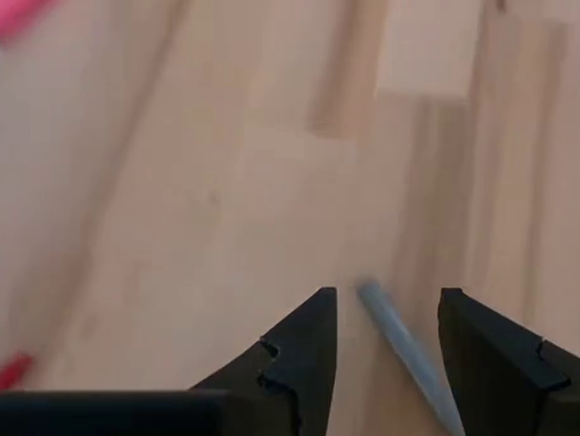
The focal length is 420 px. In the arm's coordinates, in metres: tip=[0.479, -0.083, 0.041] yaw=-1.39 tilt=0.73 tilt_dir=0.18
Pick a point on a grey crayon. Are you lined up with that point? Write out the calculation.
Grey crayon: at (410, 361)
Going straight down, the gripper lands at: (382, 326)
Error right in the image: about 0.009 m
Error up in the image: about -0.012 m
Image right, in the arm's axes = (cos(yaw), sin(yaw)) = (cos(-1.39), sin(-1.39)) = (0.180, -0.984)
Image up, in the arm's axes = (-sin(yaw), cos(yaw)) = (0.984, 0.180)
Move = error right * image right + error up * image up = 0.009 * (0.180, -0.984) + (-0.012) * (0.984, 0.180) = (-0.010, -0.011) m
New position = tip + move = (0.479, -0.083) + (-0.010, -0.011) = (0.469, -0.094) m
Length of the move = sqrt((-0.010)^2 + (-0.011)^2) = 0.015 m
Lined up (within 0.02 m)? 0.015 < 0.02, so yes
